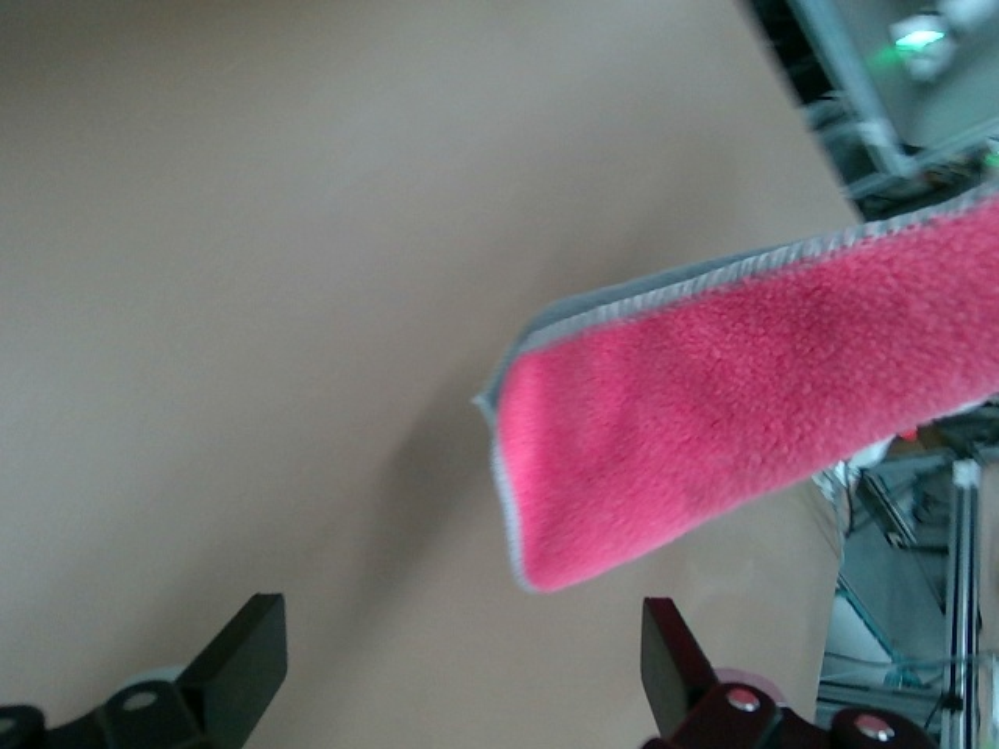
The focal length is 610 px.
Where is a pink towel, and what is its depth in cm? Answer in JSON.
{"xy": [734, 389], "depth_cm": 30.5}
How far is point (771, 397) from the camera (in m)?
0.298
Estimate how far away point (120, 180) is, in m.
0.430
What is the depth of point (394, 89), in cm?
60.5
